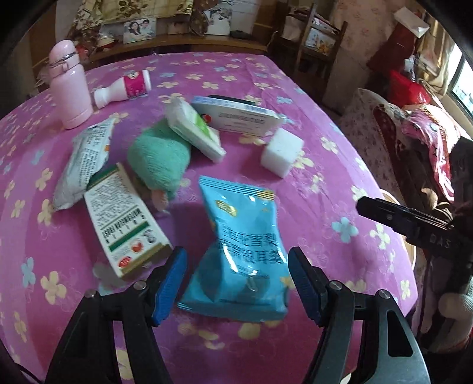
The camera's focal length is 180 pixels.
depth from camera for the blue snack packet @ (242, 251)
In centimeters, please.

Roughly 13.1 cm.

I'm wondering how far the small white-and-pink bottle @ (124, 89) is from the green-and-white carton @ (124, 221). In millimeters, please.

The distance is about 259 mm.

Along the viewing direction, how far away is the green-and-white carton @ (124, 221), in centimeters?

Its depth is about 12.6 cm.

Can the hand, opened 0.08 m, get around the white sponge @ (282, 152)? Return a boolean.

True

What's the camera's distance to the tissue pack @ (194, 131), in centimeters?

16.4 cm.

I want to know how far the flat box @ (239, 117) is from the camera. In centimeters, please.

Roughly 21.6 cm.

